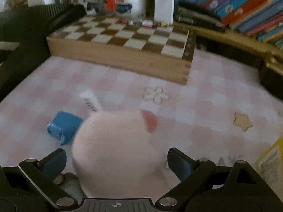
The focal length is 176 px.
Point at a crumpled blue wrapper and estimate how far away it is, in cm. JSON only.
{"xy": [65, 126], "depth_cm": 19.7}
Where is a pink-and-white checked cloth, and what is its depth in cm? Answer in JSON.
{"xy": [199, 96], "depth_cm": 25.1}
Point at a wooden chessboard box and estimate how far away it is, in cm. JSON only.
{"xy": [124, 44], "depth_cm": 27.5}
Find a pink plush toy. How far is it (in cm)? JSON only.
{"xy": [117, 150], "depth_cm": 9.7}
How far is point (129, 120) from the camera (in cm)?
10.2
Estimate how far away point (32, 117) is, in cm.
24.0
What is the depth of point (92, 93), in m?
0.27
